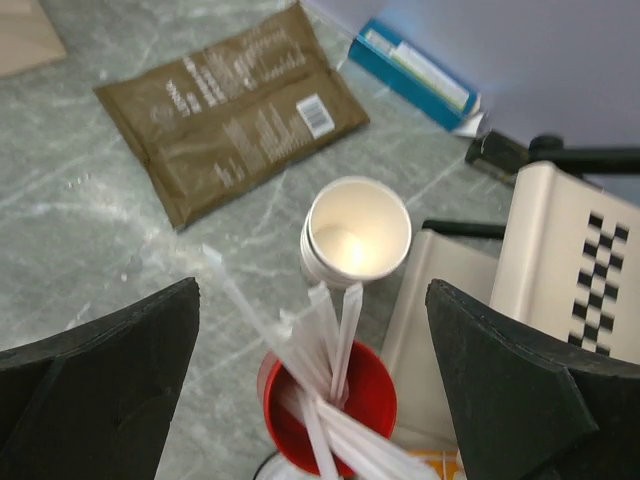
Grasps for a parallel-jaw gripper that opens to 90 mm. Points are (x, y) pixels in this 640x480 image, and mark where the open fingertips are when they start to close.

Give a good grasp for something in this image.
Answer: [[314, 193], [335, 290]]

